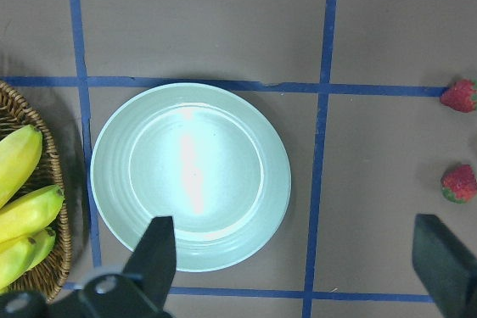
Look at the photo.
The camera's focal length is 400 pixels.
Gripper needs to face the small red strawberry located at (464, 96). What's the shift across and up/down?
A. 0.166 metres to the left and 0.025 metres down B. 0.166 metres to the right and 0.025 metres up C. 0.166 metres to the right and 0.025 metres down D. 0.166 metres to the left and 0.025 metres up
B.
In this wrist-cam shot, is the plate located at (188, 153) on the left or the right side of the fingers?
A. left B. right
A.
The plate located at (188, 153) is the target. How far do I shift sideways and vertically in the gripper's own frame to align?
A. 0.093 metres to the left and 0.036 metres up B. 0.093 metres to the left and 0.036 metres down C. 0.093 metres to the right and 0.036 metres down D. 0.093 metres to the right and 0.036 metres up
B.
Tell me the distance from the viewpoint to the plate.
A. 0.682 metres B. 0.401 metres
B.
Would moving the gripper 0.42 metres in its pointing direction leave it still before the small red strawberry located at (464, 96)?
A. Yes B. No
B.
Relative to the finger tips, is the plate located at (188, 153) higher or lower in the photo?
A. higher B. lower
A.
